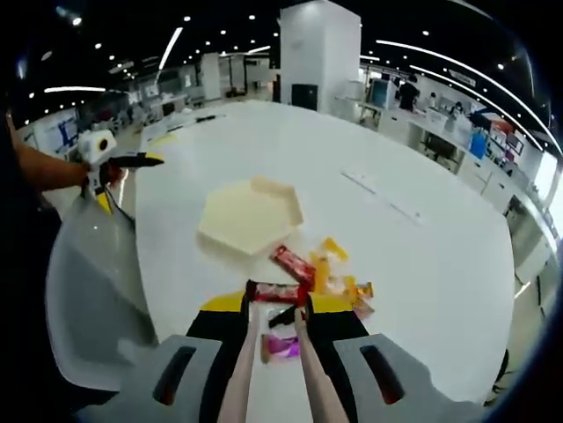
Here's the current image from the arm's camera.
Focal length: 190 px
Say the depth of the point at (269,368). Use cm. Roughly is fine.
18 centimetres
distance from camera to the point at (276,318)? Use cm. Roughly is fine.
23 centimetres
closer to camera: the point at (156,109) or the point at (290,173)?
the point at (290,173)
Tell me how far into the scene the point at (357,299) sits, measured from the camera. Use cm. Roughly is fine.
24 centimetres
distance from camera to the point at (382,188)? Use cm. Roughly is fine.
48 centimetres
